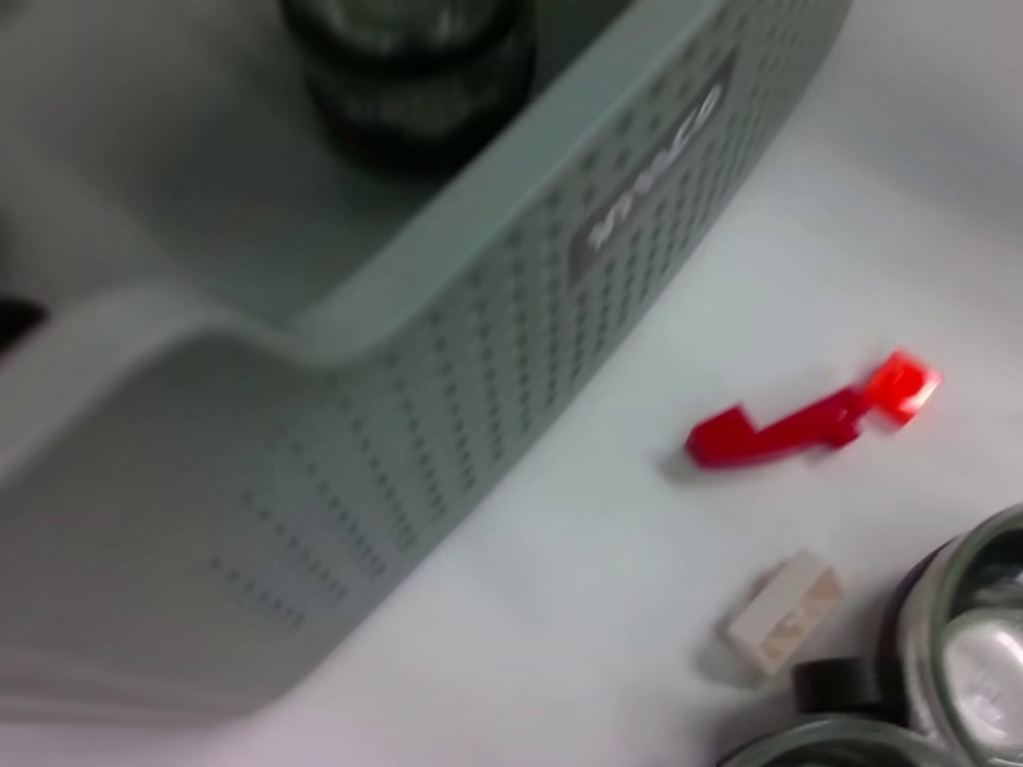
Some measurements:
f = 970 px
What is the real-world size of the beige block at pixel (784, 611) at its longest? Give it in cm. No need to be exact. Say it as you would aloud.
Three centimetres.
What's the distance to the beige block at pixel (784, 611) from the camera position? Give it in cm. No need to be exact. Say it as you would aloud.
Twenty-six centimetres.
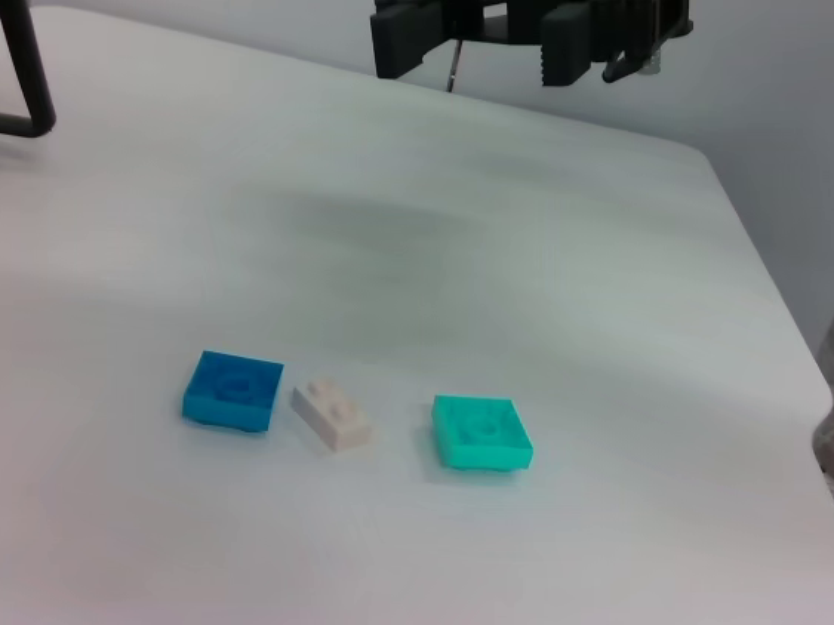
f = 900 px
What's the distance to the blue block at pixel (231, 388) from the camera position? Give it in cm. No need to be exact. Say it as you would aloud.
Thirty-three centimetres.
